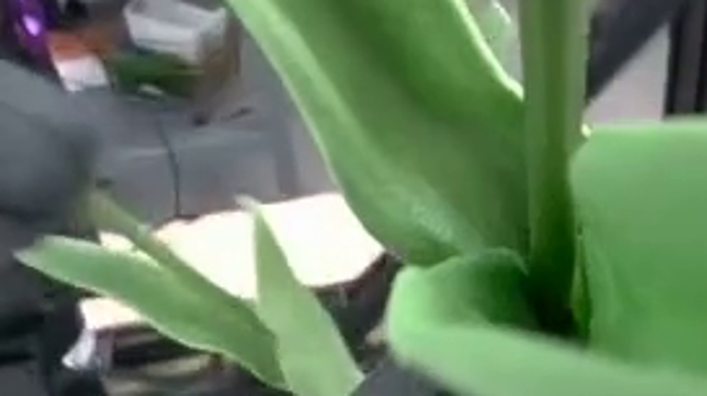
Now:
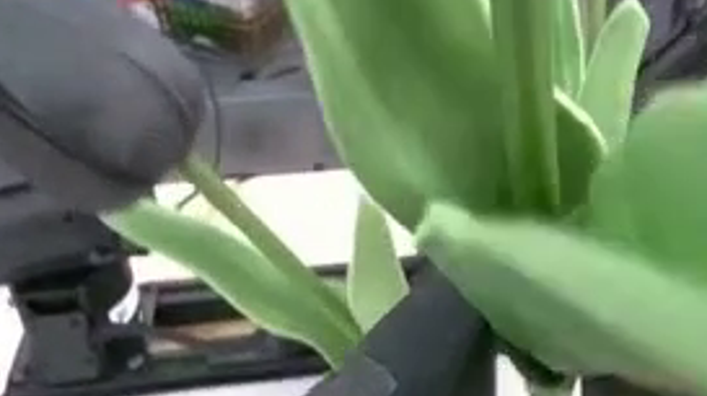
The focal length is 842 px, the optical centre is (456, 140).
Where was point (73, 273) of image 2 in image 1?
[23, 322]
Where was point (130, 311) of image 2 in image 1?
[85, 356]
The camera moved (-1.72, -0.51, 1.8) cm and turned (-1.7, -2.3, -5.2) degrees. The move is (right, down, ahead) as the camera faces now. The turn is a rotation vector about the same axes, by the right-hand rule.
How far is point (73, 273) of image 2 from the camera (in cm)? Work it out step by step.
Same point in image 1: (23, 322)
Lens distortion: small
Without the rotation = (23, 322) rotated by (1.7, 2.3, 5.2) degrees = (54, 255)
Disparity in x = 54 − 73 = -19 px
Pixels from centre = 54 − 456 = -402 px
Depth = (focal length × move right − pixels from centre × move ahead) / disparity = (842 × (-1.72) − (-402) × 1.8) / (-19) = (-1448.24 − (-723.6)) / (-19) = -724.64 / (-19) = 38.1 cm
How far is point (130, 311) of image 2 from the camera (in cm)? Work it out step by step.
Same point in image 1: (85, 356)
Lens distortion: small
Without the rotation = (85, 356) rotated by (1.7, 2.3, 5.2) degrees = (111, 294)
Disparity in x = 111 − 130 = -19 px
Pixels from centre = 111 − 456 = -345 px
Depth = (focal length × move right − pixels from centre × move ahead) / disparity = (842 × (-1.72) − (-345) × 1.8) / (-19) = (-1448.24 − (-621)) / (-19) = -827.24 / (-19) = 43.5 cm
